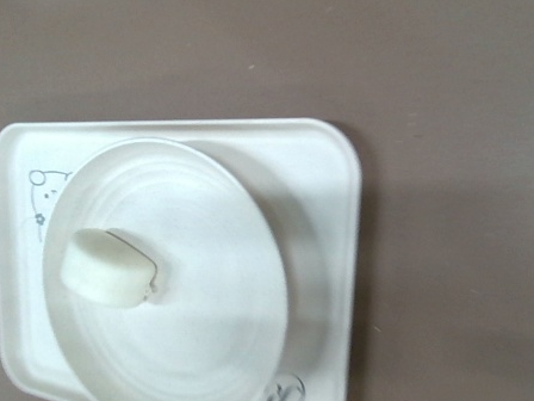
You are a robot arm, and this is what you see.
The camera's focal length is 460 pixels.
Query: check: width of the bun < 20 centimeters? True or false?
Result: True.
Query: How much is the distance from the bun at (109, 266) to the plate at (211, 316) in centimeters? Just the number.
Result: 7.6
